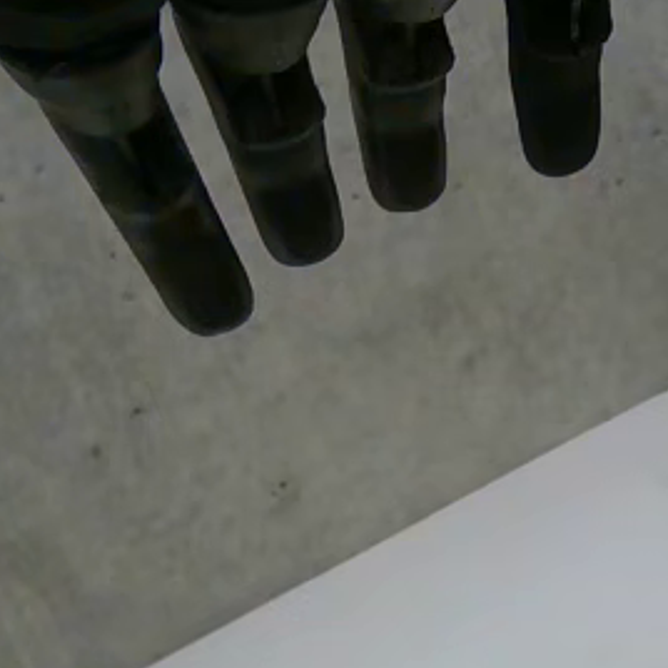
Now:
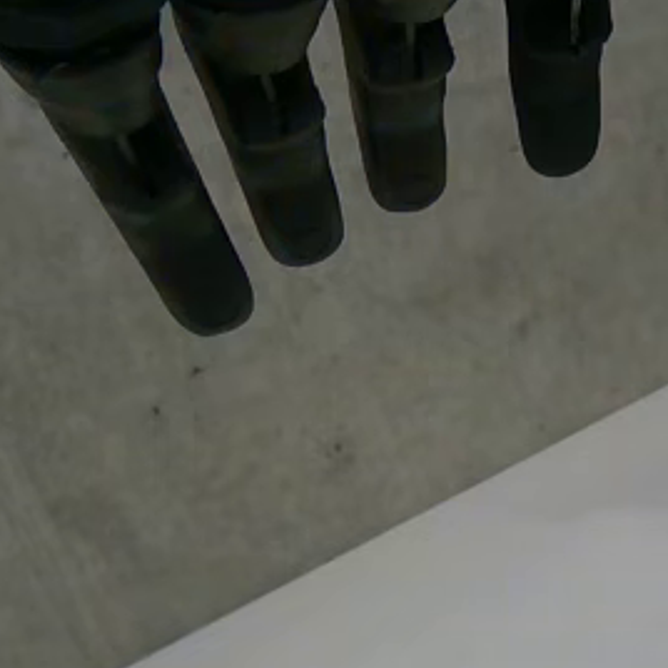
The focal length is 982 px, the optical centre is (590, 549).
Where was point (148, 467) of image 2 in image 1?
[88, 508]
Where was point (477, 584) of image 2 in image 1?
[419, 622]
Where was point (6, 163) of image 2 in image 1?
out of view
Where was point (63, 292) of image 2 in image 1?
out of view
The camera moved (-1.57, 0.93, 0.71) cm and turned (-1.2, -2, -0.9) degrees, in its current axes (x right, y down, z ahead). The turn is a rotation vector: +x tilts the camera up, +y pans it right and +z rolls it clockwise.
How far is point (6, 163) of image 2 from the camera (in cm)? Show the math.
Match in image 1: out of view, so can't triangulate
Depth ≈ 59.0 cm
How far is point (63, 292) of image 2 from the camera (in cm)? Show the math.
Match in image 1: out of view, so can't triangulate
Depth ≈ 61.9 cm
